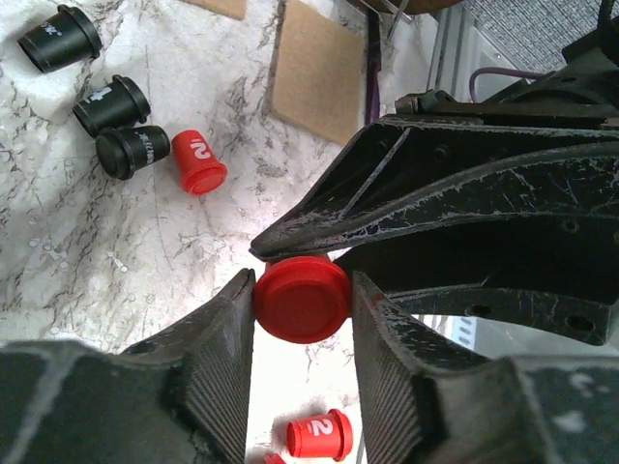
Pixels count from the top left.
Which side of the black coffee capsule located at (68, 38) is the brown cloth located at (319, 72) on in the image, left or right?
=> right
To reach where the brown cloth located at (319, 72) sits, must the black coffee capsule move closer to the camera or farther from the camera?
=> farther
